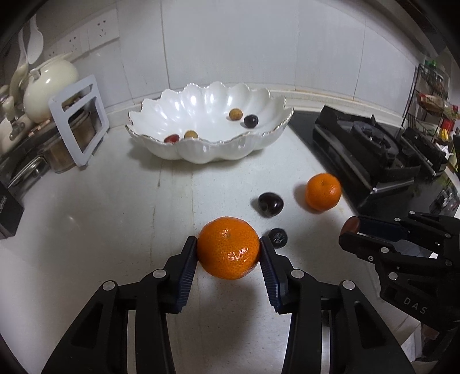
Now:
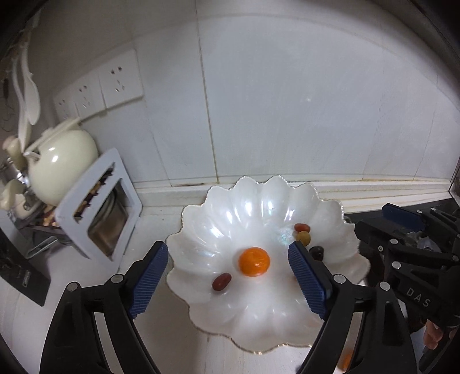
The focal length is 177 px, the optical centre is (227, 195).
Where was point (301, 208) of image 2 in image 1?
[237, 100]
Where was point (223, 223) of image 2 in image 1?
[172, 109]
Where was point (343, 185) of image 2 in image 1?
[276, 91]
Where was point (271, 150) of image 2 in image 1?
[210, 64]
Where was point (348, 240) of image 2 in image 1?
[276, 106]
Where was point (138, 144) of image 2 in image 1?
[110, 73]
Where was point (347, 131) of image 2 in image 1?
[270, 49]
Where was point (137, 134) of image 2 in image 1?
[111, 65]
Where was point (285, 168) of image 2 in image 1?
[223, 78]
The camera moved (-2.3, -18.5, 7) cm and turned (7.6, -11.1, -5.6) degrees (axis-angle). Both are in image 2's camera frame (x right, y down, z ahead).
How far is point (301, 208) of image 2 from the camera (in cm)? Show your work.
In image 1: (237, 100)
Lens distortion: too large to triangulate
Estimated depth ≈ 30.7 cm
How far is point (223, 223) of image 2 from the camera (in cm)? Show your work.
In image 1: (172, 109)
Lens distortion: too large to triangulate
Estimated depth ≈ 30.3 cm
